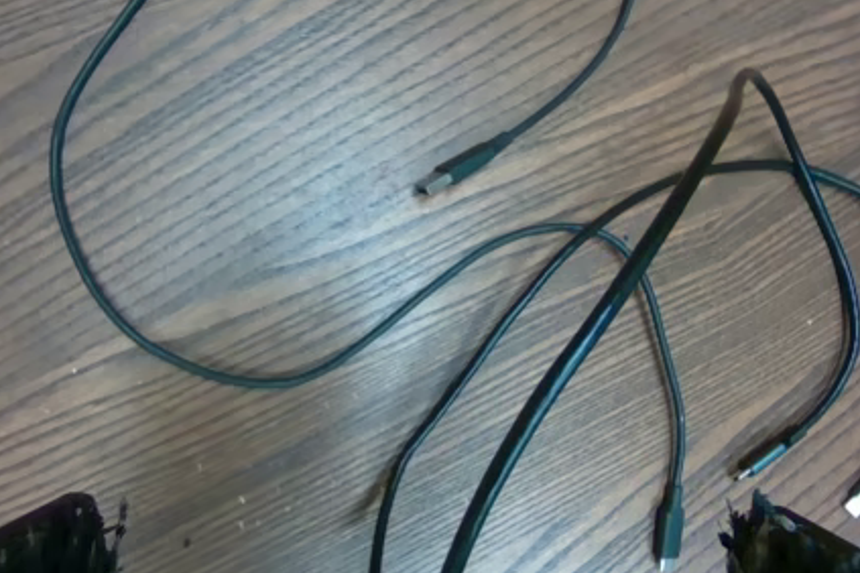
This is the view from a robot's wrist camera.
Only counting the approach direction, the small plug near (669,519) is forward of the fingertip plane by 16.3 centimeters.
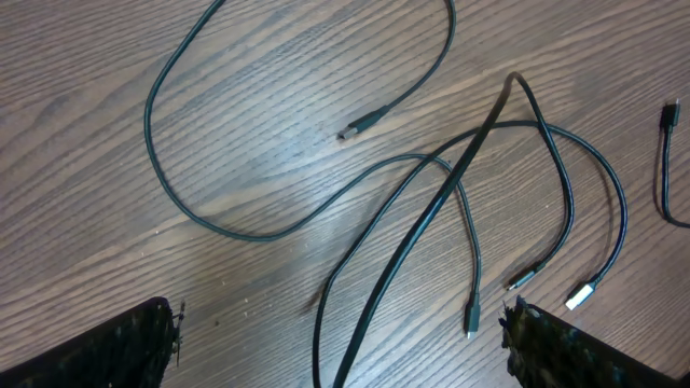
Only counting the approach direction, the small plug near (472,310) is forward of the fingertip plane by 16.3 centimeters.
